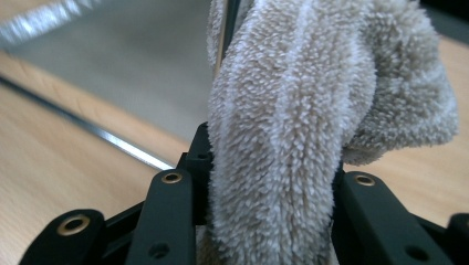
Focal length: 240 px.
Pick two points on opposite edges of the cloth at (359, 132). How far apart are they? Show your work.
True size ≈ 8.0 cm
Edge pixels: (209, 132), (456, 132)
Size in pixels = 456 − 209 = 247 px
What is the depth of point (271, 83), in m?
0.07
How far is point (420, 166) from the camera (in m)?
0.23
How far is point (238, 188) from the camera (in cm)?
6.9
